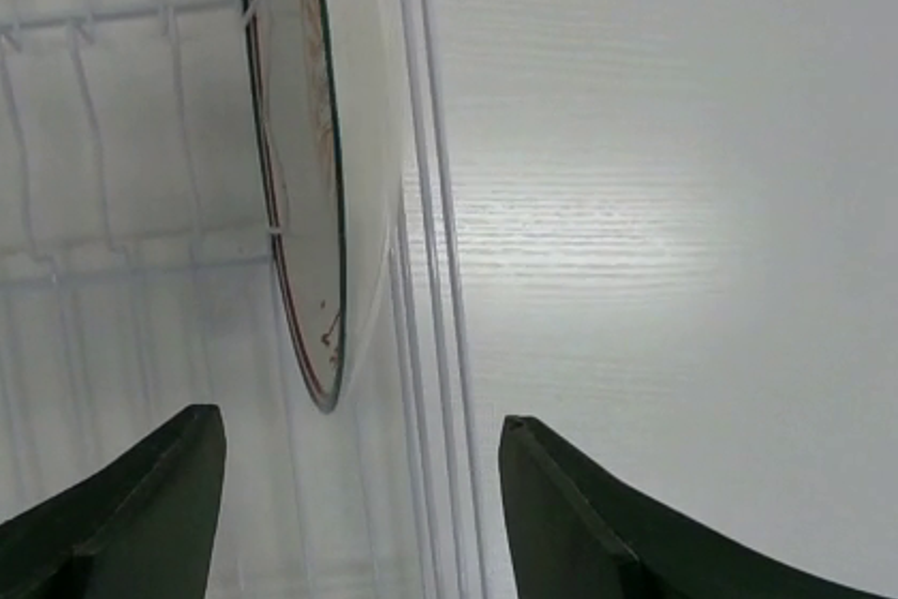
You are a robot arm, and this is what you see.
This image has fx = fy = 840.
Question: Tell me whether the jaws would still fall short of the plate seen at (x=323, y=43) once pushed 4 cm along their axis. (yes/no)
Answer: Yes.

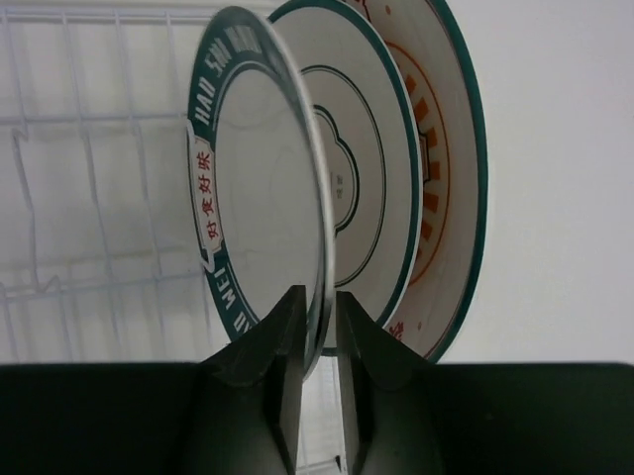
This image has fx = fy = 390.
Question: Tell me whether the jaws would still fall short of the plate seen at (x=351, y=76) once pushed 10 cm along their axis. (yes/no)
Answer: No.

